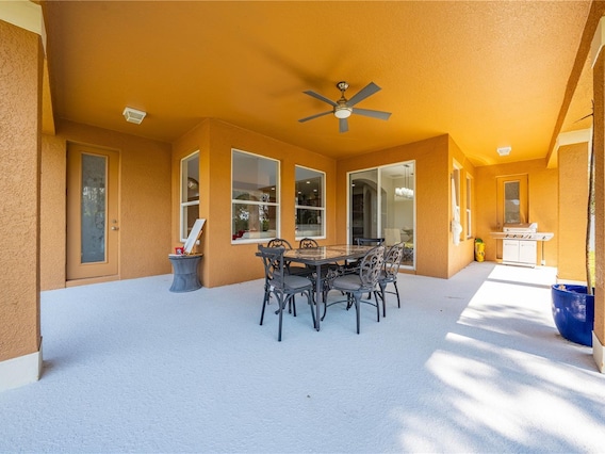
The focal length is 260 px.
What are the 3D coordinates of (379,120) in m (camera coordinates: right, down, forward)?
(1.26, -1.72, 4.18)

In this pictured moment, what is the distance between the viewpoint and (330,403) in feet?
4.94

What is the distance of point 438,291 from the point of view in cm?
390

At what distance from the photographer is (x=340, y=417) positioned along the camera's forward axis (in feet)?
4.58

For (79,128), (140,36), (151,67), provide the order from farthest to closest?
(79,128), (151,67), (140,36)

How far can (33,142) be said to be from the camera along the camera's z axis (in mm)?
1835

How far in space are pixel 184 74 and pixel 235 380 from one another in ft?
10.2

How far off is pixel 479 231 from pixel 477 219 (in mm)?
373

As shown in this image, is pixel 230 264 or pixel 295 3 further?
pixel 230 264

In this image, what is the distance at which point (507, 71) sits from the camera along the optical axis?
282cm

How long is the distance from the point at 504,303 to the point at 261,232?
157 inches

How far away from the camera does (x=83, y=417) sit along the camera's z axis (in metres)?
1.47

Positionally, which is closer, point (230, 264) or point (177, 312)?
point (177, 312)

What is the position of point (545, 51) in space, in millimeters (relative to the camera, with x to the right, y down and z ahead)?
(2421, -1739, 2474)

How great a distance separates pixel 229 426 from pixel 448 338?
6.34ft

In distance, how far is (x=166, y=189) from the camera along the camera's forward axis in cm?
547

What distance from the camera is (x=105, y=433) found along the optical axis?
136 centimetres

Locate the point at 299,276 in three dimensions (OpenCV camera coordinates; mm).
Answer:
(-19, 544, 2882)

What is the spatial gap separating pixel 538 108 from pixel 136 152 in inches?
265

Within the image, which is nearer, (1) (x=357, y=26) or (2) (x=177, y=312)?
(1) (x=357, y=26)

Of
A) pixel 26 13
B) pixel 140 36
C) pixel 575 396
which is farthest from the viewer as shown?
pixel 140 36

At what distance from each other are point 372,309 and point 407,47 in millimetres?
2806

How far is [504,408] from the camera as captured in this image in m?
1.41
